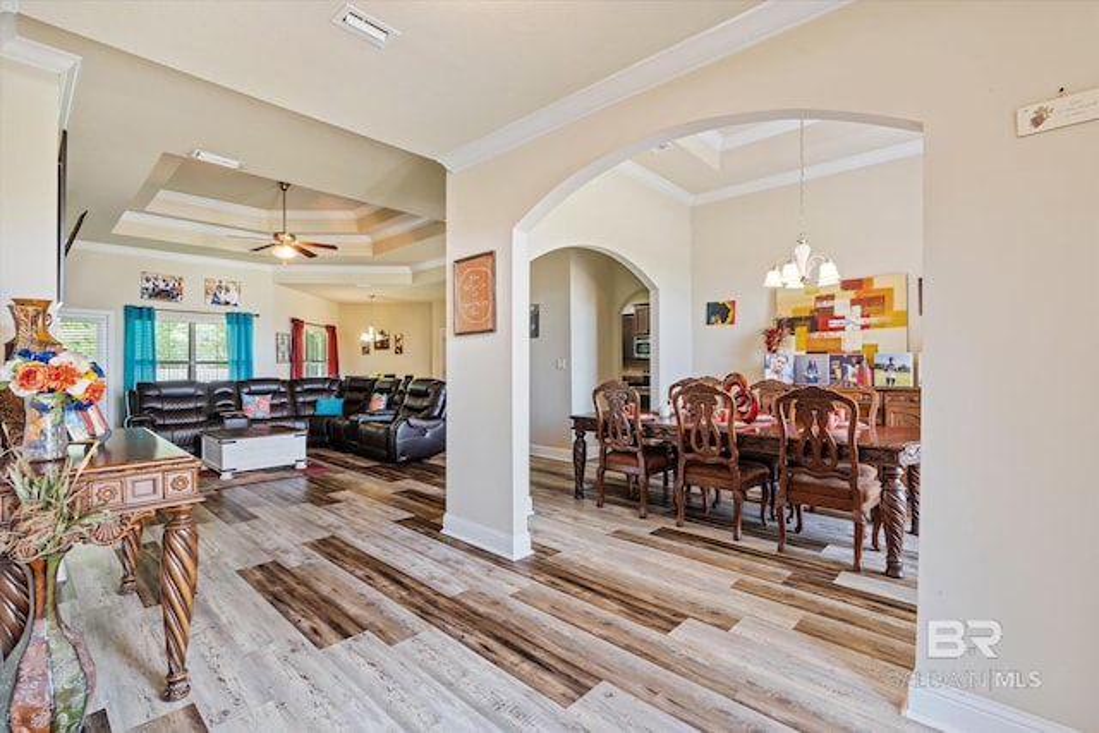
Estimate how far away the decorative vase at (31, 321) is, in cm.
193.0
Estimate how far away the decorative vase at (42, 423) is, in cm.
173.7
